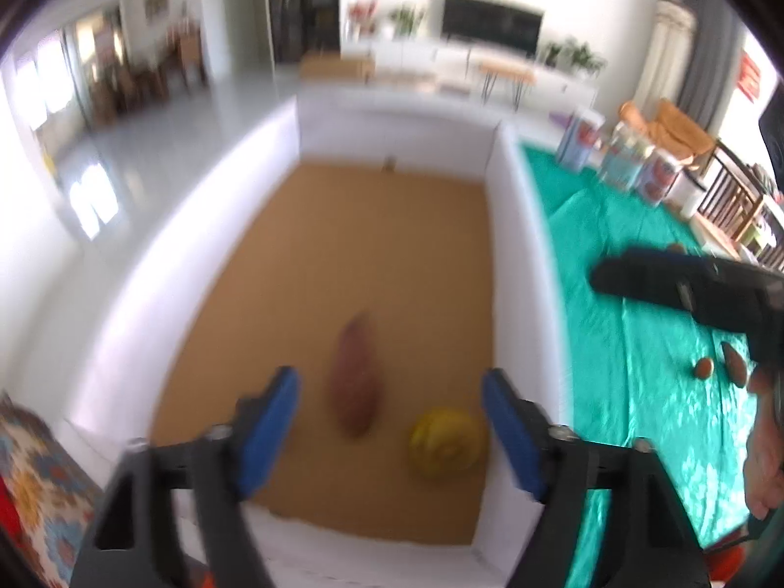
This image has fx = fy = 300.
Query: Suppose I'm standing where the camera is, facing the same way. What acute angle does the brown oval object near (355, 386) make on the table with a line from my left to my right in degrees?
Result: 86°
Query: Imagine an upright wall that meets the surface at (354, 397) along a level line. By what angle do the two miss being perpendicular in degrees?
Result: 8°
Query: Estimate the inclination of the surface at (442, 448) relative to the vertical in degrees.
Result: 68°
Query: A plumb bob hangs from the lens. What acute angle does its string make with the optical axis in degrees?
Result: 34°
